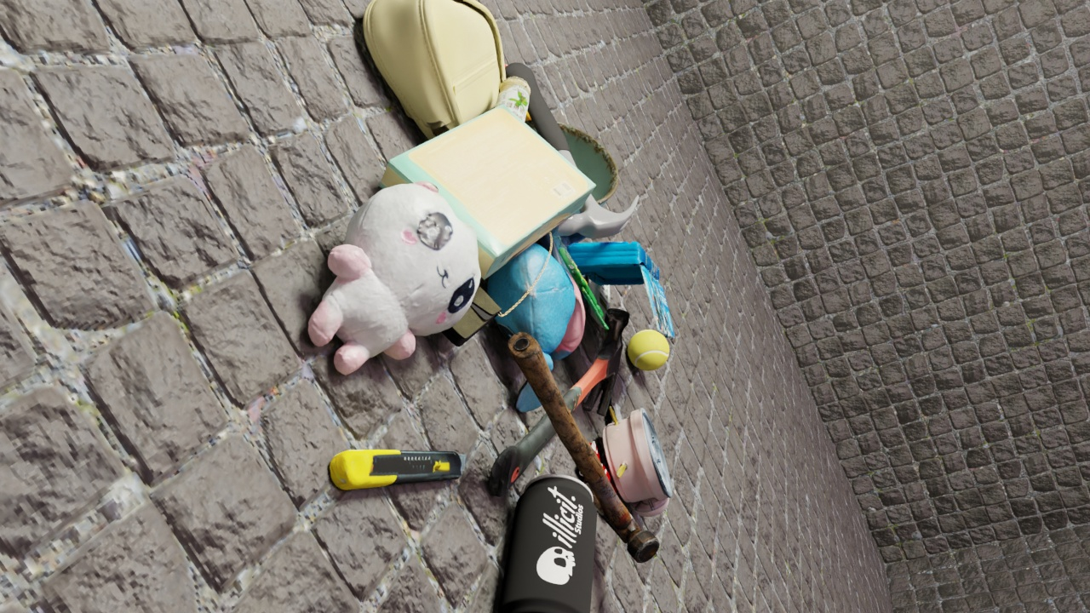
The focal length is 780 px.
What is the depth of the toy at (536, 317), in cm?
89.8
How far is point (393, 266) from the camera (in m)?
0.599
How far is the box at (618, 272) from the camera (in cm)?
103.4
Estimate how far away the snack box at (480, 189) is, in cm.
80.6
